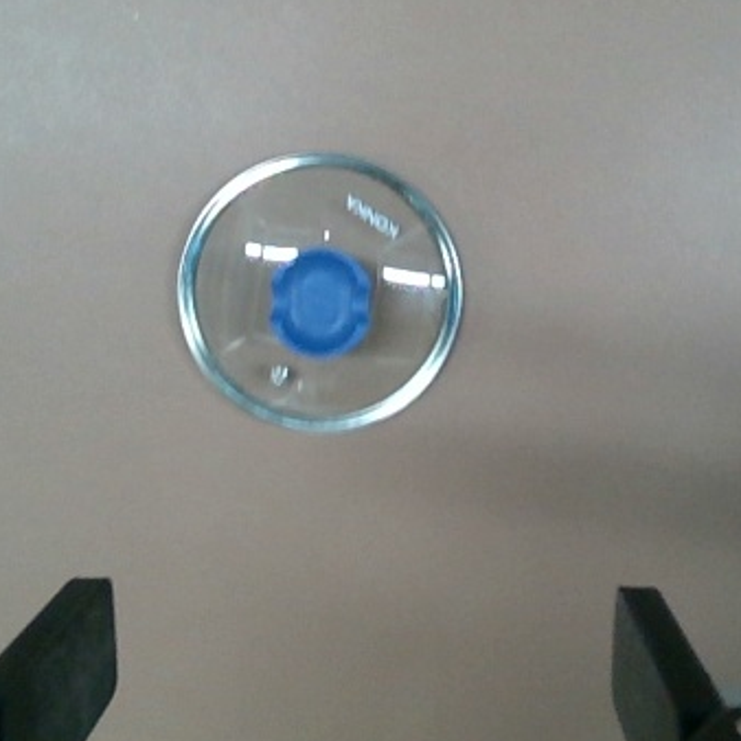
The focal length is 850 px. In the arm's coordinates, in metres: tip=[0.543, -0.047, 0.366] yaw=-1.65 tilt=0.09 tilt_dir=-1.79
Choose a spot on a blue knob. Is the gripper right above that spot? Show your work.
Blue knob: pixel (321, 292)
Where the gripper would land: (351, 355)
Error right in the picture ~ -0.017 m
Error up in the picture ~ 0.045 m
Picture right, in the arm's axes = (cos(yaw), sin(yaw)) = (cos(-1.65), sin(-1.65)) = (-0.079, -0.997)
Picture up, in the arm's axes = (-sin(yaw), cos(yaw)) = (0.997, -0.079)
Move = error right * picture right + error up * picture up = -0.017 * (-0.079, -0.997) + 0.045 * (0.997, -0.079) = (0.046, 0.013) m
Goal = tip + move = (0.543, -0.047) + (0.046, 0.013) = (0.589, -0.034) m
Length of the move = sqrt(0.046**2 + 0.013**2) = 0.048 m
Lined up (within 0.02 m)? 0.048 >= 0.02, so no
